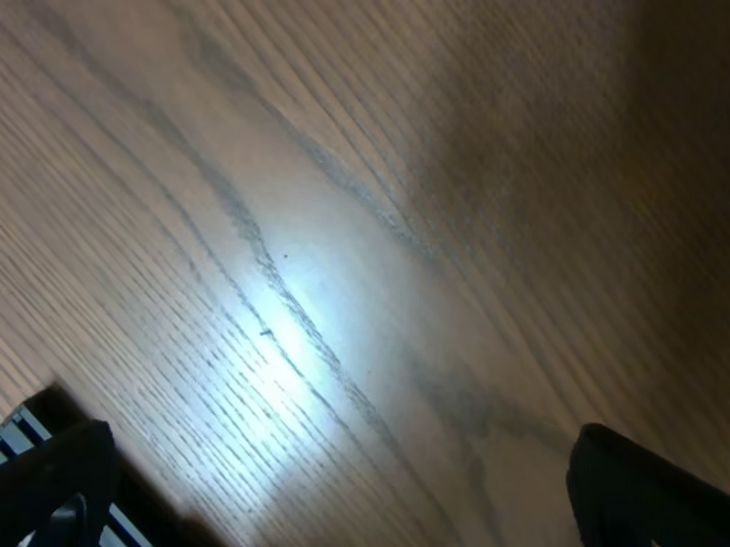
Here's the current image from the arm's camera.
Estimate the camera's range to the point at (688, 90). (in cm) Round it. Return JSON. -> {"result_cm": 20}
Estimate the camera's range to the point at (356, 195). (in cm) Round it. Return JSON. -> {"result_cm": 22}
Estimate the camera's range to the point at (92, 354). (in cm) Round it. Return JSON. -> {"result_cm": 25}
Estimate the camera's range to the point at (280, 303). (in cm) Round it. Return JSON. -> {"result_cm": 24}
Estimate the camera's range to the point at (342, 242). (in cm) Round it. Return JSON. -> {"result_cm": 23}
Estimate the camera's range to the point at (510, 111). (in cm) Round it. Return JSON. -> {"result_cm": 21}
